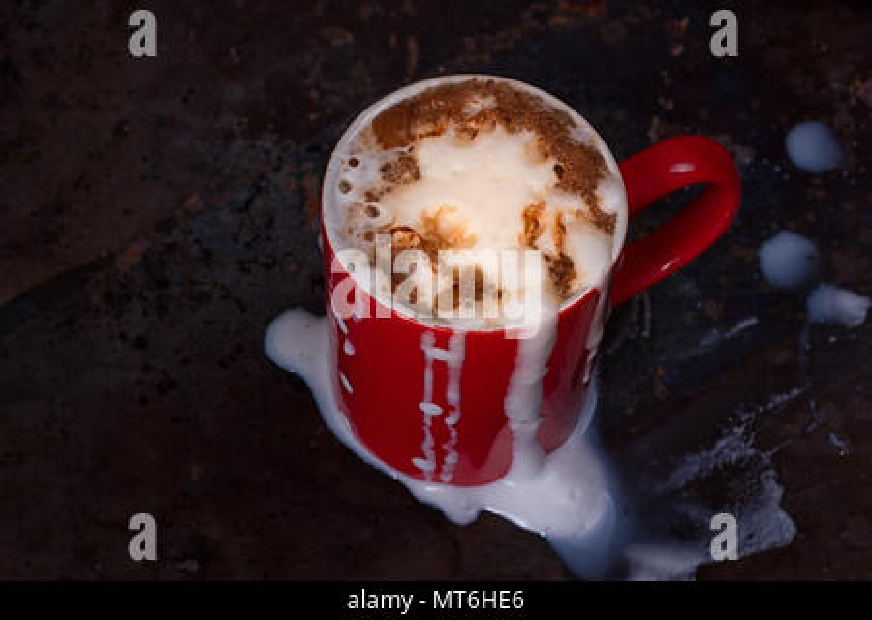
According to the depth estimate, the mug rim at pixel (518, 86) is 515 millimeters from the camera.
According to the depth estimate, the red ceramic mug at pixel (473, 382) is 498 millimeters from the camera.
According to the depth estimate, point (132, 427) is 563 millimeters from the camera.
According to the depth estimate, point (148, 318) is 579 millimeters from the camera.
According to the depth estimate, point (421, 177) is 499 millimeters from the camera.
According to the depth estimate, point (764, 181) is 604 millimeters from the camera.
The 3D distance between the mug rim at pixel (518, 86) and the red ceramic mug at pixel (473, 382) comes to 83 millimeters.
